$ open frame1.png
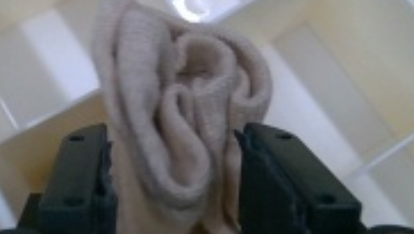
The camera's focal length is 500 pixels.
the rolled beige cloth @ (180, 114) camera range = 10.1 centimetres
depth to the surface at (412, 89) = 17.6 centimetres
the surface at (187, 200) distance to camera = 9.6 centimetres
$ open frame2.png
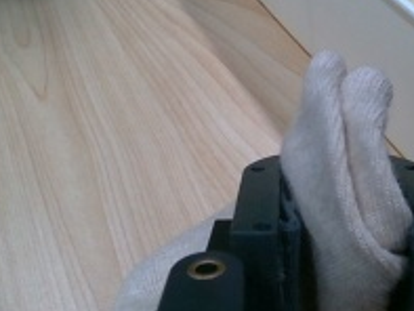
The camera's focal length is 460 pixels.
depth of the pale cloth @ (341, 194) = 7.8 centimetres
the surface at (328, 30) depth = 20.3 centimetres
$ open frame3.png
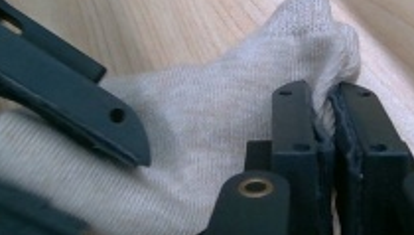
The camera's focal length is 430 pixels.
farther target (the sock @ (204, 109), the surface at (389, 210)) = the sock @ (204, 109)
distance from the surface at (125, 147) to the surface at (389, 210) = 4.9 centimetres
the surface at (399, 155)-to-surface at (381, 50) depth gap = 7.0 centimetres
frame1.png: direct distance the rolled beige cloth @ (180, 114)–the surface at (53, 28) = 10.7 centimetres
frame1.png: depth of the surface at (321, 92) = 19.7 centimetres
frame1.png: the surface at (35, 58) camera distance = 18.2 centimetres
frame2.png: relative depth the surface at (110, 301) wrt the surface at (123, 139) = -4.9 centimetres
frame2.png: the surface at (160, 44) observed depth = 27.0 centimetres
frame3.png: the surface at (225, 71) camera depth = 9.5 centimetres
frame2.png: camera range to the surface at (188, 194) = 20.5 centimetres
